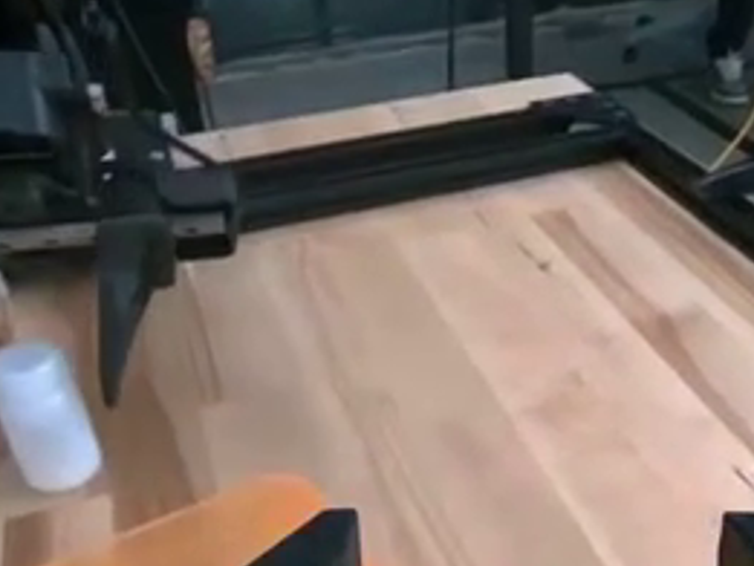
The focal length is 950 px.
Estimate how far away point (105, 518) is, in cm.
39.3
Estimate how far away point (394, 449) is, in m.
0.42
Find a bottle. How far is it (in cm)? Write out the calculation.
Position in the image: (33, 388)
Endpoints: (15, 346), (72, 488)
Apparent size = √((72 - 15)² + (488 - 346)²) = 153 px
Real size ≈ 6.5 cm
Distance = focal length · real size / apparent size = 950 · 6.5 / 153 = 40.4 cm
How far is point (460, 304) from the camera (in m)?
0.52
